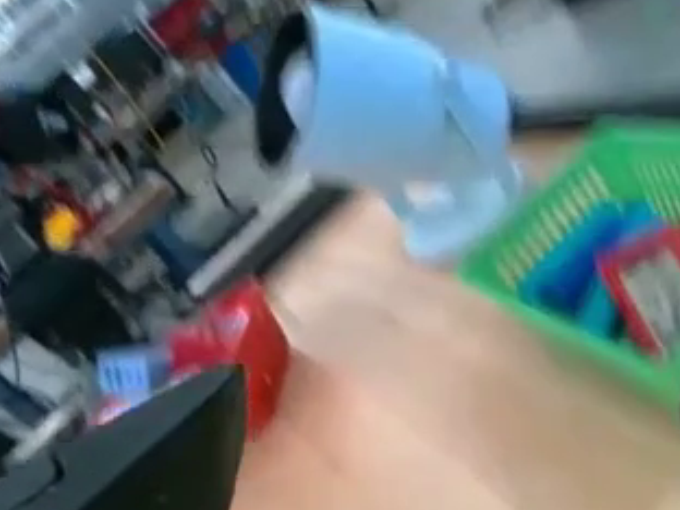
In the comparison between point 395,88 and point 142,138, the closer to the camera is point 395,88.
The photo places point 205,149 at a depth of 667.0 centimeters.
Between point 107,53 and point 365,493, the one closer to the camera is point 365,493.
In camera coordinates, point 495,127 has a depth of 46.9 centimeters.
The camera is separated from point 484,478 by 31.1 centimeters.
